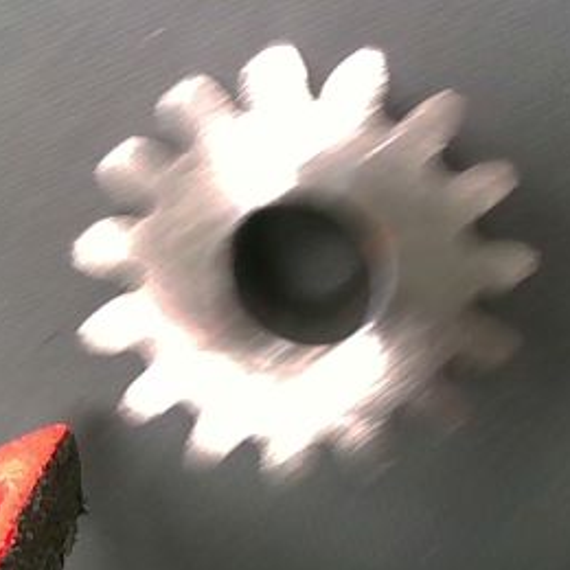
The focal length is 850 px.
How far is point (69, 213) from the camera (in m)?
0.103
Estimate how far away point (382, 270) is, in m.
0.083
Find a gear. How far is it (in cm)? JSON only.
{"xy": [286, 367], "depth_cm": 8.2}
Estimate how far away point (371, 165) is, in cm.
7.8
